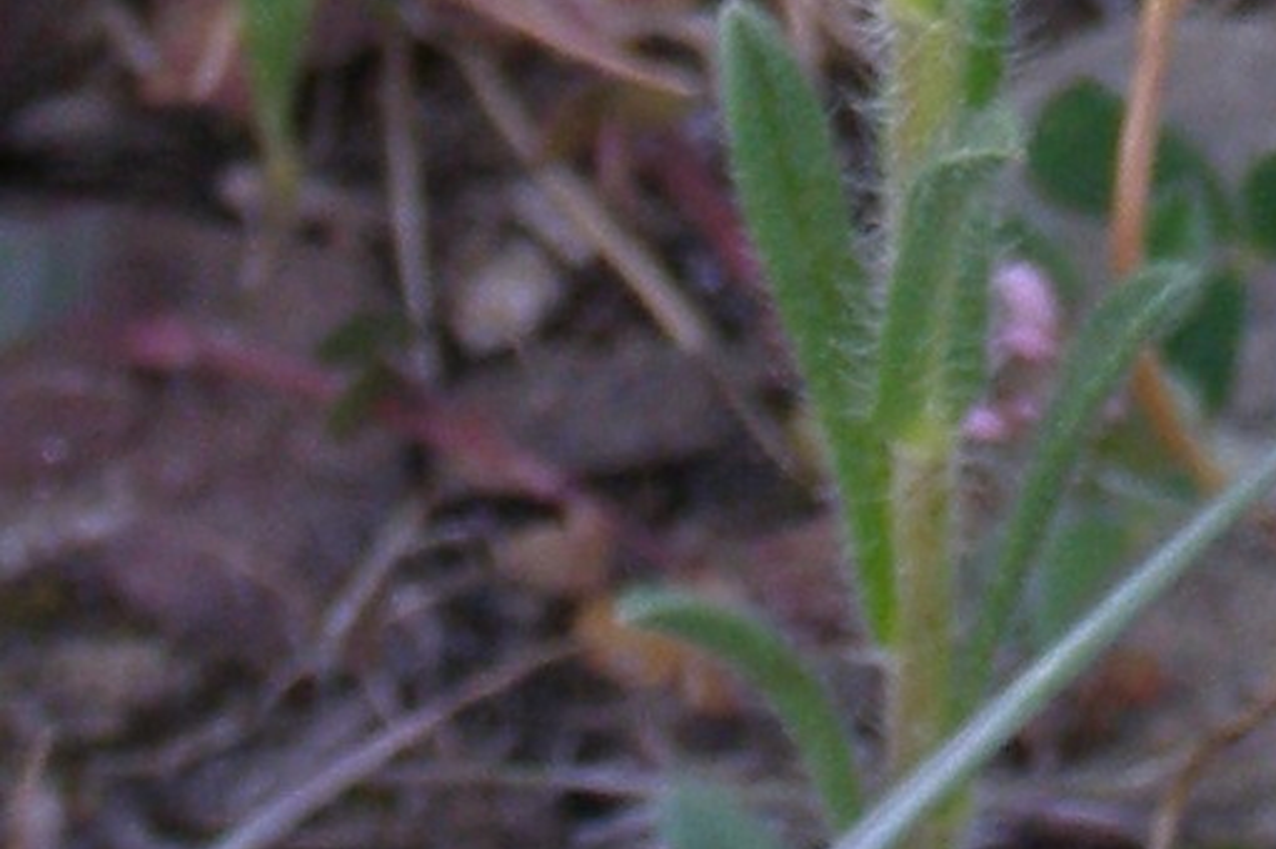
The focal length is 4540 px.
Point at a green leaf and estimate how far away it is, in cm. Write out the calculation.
Location: (807, 265)
Edge pixels: (747, 6), (882, 635)
Apparent size = √((882 - 747)² + (635 - 6)²) = 643 px
Real size ≈ 3.9 cm
Depth = focal length · real size / apparent size = 4540 · 3.9 / 643 = 27.5 cm
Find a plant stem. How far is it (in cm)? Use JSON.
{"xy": [925, 128], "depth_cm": 26.5}
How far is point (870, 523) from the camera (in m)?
0.275
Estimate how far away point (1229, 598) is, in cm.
34.7
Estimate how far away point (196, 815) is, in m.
0.342
